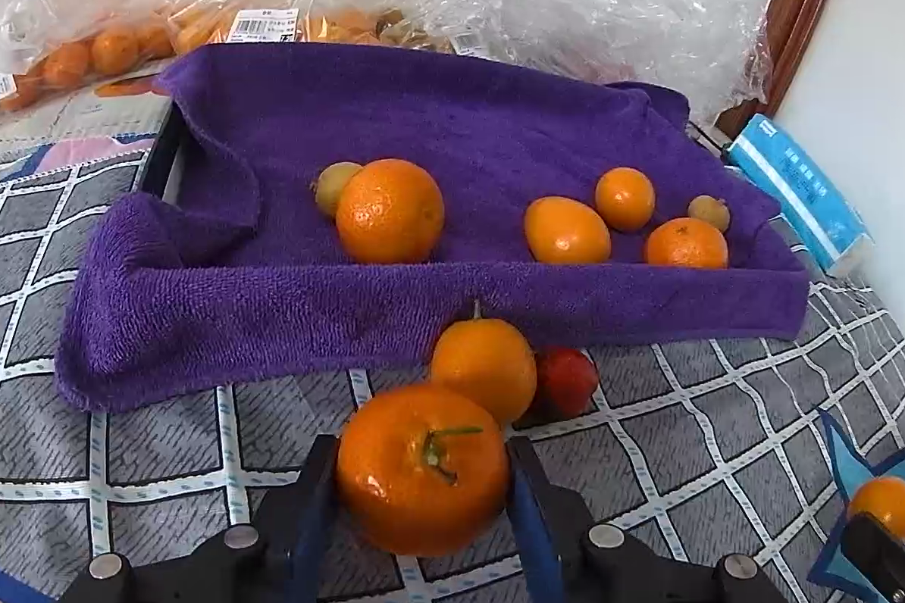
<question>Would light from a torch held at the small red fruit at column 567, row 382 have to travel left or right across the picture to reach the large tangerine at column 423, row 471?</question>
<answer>left</answer>
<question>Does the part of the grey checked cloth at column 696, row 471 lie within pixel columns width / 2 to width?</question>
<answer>yes</answer>
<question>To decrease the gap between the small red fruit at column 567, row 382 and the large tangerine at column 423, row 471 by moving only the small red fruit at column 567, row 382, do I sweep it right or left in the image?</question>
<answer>left</answer>
